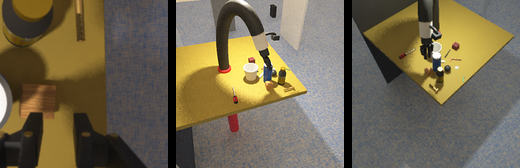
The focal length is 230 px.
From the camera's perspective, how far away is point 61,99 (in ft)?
0.992

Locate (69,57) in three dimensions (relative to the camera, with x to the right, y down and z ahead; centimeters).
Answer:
(-1.9, -3.5, 30.4)

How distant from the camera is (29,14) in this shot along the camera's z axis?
170 millimetres

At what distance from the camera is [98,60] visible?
31.8cm

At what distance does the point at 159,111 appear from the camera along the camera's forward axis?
4.119 feet

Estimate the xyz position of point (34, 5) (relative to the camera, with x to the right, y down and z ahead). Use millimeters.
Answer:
(-38, -59, 171)

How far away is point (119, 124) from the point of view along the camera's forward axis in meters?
1.180

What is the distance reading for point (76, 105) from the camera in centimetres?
31.0

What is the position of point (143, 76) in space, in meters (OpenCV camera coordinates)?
(0.301, -0.039, 1.214)

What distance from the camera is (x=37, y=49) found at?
0.948ft

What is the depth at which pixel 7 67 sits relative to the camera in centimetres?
27.7

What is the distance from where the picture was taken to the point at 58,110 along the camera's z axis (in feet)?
0.988
